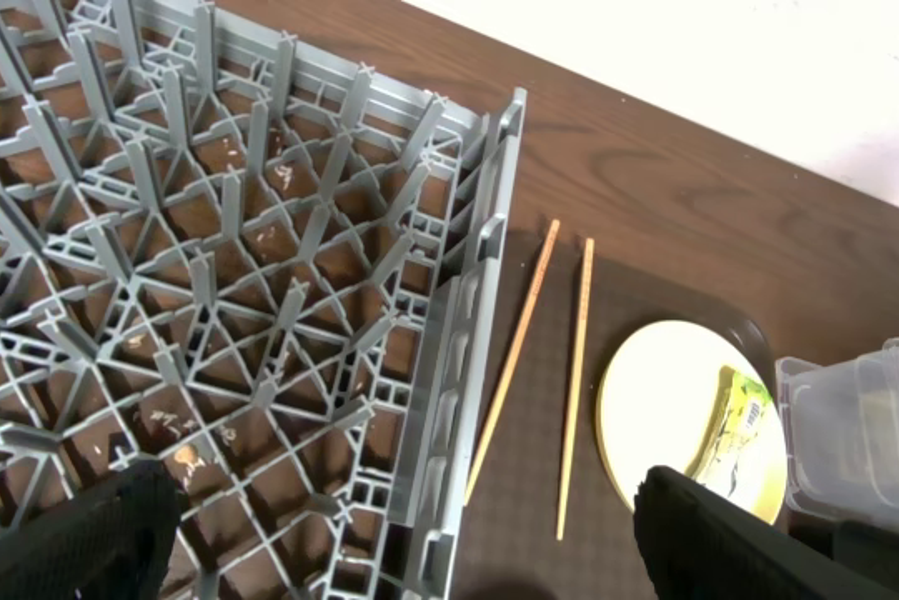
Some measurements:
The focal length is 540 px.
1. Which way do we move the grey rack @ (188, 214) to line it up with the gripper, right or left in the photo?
right
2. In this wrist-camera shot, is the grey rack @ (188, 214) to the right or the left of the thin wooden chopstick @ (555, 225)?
left
